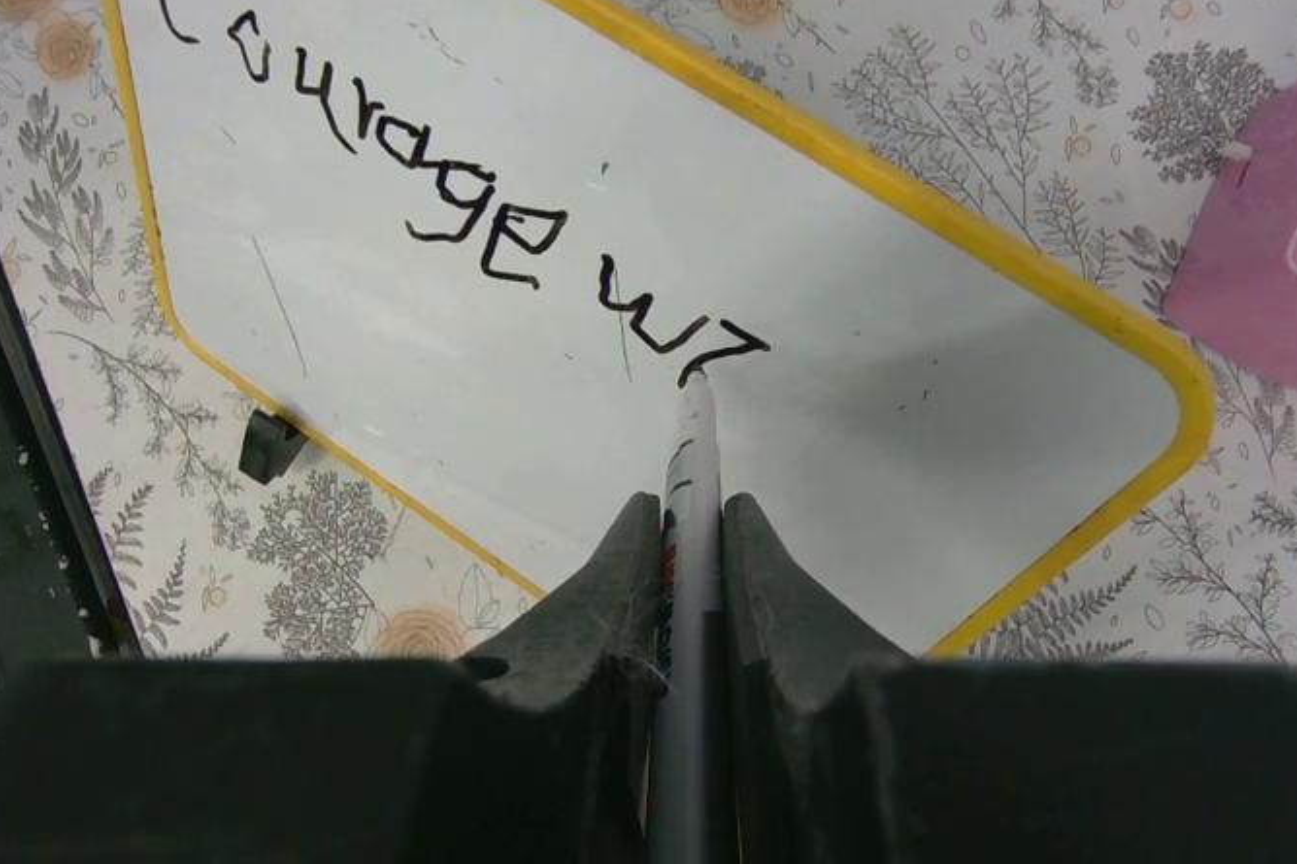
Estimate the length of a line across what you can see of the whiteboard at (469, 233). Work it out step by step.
True size ≈ 29.2 cm
Edge pixels: (117, 23), (1048, 578)
Apparent size = √((1048 - 117)² + (578 - 23)²) = 1084 px
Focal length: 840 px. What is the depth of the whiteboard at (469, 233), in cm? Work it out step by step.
Depth = focal length × true size / apparent size = 840 × 29.2 / 1084 = 22.6 cm
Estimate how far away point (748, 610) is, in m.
0.09
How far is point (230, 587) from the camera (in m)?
0.35
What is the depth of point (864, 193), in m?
0.17
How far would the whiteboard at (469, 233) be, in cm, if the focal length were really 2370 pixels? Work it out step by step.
Depth = focal length × true size / apparent size = 2370 × 29.2 / 1084 = 63.8 cm
